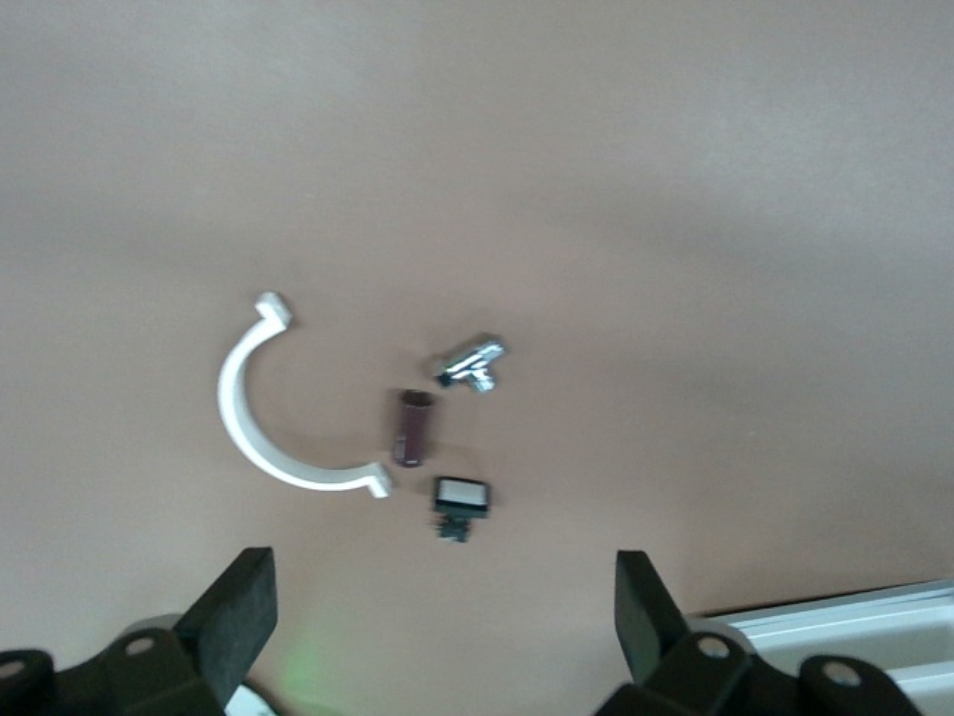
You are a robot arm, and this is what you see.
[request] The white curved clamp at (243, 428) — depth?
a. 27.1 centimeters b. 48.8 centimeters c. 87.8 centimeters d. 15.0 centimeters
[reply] b. 48.8 centimeters
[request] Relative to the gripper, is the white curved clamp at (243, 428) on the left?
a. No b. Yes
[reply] b. Yes
